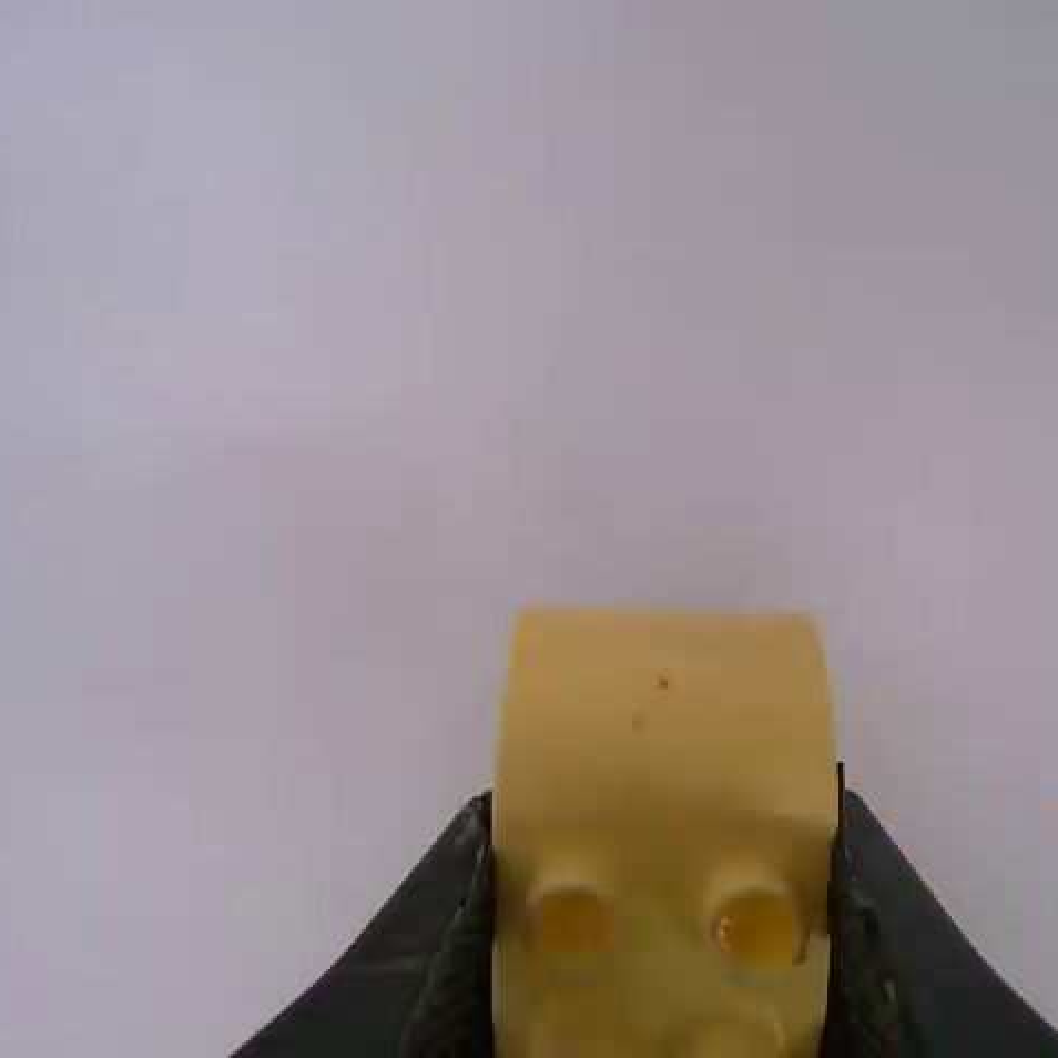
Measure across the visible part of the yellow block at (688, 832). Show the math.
Physical size: about 3.2 cm
Edges: (495, 832), (832, 832)
Size in the image = 832 - 495 = 337 px
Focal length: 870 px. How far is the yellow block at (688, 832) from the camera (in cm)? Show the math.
Depth = focal length * physical size / size in the image = 870 * 3.2 / 337 = 8.3 cm
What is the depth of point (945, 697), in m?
0.179
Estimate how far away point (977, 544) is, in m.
0.180
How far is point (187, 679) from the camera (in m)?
0.196
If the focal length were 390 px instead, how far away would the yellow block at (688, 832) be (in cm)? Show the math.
Depth = focal length * physical size / size in the image = 390 * 3.2 / 337 = 3.7 cm
